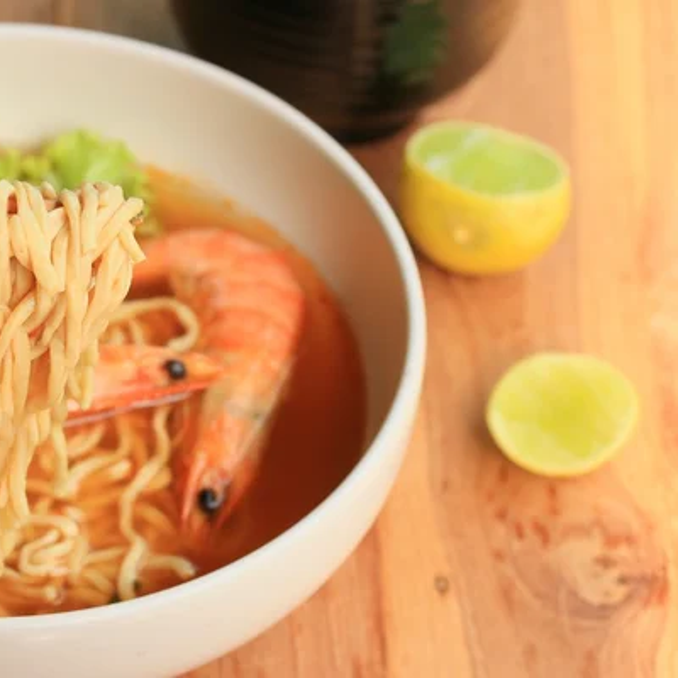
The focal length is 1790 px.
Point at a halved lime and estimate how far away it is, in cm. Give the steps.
Position in the image: (482, 197)
Edges: (402, 177), (566, 217)
Apparent size = sqrt((566 - 402)^2 + (217 - 177)^2) = 169 px
Physical size: about 4.6 cm
Depth = focal length * physical size / apparent size = 1790 * 4.6 / 169 = 48.7 cm
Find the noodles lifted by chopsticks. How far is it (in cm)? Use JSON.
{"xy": [5, 317], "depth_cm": 37.5}
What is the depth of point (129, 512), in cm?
44.2
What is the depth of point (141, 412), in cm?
46.6
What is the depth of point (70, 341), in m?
0.378
